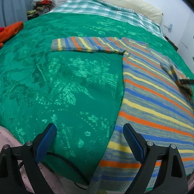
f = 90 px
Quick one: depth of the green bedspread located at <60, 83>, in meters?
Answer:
0.169 m
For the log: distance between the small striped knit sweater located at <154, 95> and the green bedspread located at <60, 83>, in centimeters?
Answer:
21.9 cm
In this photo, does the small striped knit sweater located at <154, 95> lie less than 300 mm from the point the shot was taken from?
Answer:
yes
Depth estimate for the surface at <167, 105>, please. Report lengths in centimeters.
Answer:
18.9 cm
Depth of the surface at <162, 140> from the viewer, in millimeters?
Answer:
141 mm
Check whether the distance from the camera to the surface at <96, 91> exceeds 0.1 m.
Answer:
yes
